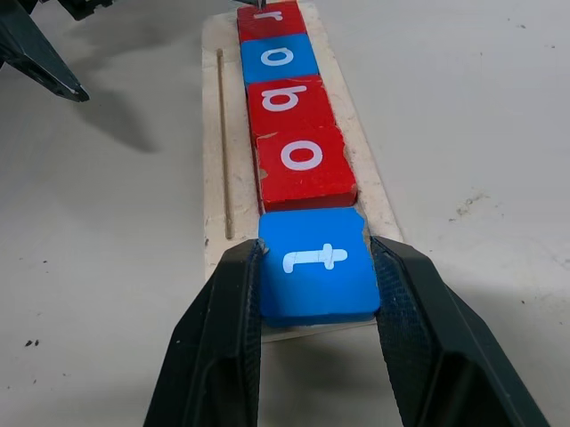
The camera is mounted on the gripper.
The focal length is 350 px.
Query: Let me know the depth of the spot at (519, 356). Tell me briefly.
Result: 9.1cm or so.
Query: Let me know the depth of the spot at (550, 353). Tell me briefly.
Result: 9.1cm or so.
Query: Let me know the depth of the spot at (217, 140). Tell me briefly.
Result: 13.9cm or so.
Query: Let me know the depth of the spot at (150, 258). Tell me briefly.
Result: 11.8cm or so.
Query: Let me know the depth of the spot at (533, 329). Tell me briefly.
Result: 9.4cm or so.
